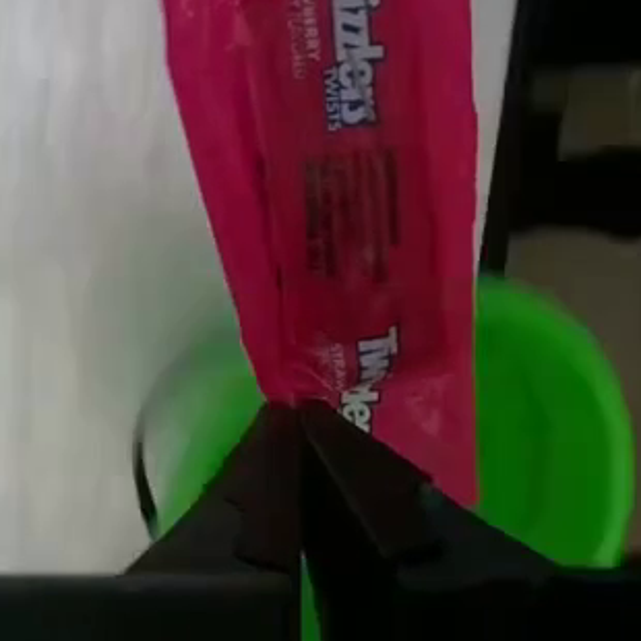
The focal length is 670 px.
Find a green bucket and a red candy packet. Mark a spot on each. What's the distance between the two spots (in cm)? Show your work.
Green bucket: pixel (551, 410), depth: about 23.8 cm
Red candy packet: pixel (317, 29), depth: about 9.9 cm
Difference in the image plane: about 12.6 cm
Depth difference = 23.8 - 9.9 = 13.9 cm
Distance = sqrt(difference in the image plane^2 + depth difference^2) = sqrt(12.6^2 + 13.9^2) = 18.8 cm
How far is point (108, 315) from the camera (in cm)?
29.9
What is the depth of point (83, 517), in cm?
31.7
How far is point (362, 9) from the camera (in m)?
0.100
